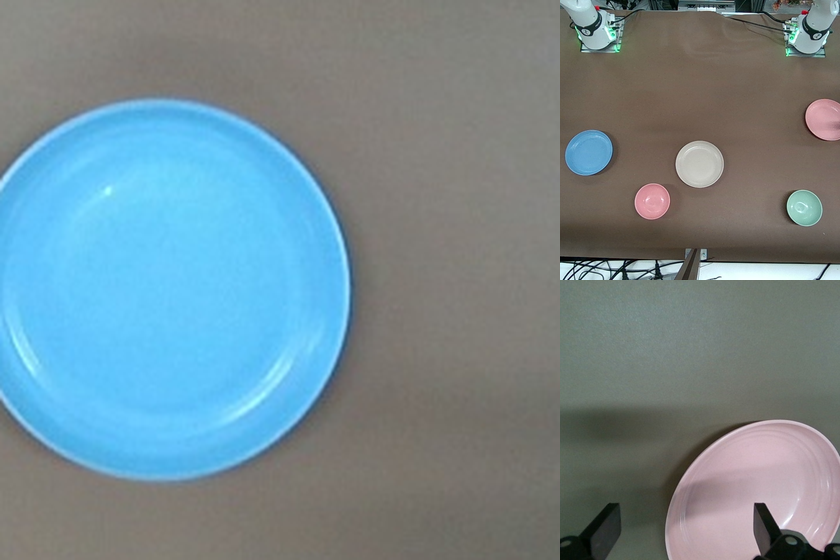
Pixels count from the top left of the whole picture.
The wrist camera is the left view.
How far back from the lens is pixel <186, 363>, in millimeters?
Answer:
533 millimeters
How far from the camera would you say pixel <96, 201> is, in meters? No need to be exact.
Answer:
0.52 meters
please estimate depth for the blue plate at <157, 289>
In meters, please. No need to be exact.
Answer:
0.53 meters
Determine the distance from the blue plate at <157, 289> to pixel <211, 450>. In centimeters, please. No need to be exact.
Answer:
9 centimeters
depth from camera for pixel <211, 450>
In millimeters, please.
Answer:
531 millimeters
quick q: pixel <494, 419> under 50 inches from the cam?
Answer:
Yes
